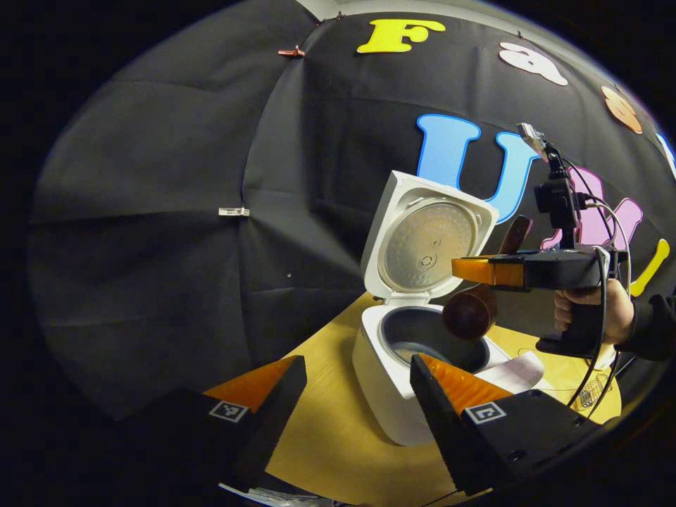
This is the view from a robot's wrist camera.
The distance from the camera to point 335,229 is 74 cm.
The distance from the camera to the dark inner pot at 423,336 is 42 cm.
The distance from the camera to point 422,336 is 42 cm.
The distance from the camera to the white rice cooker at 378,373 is 27 cm.
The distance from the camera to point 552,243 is 40 cm.
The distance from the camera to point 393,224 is 33 cm.
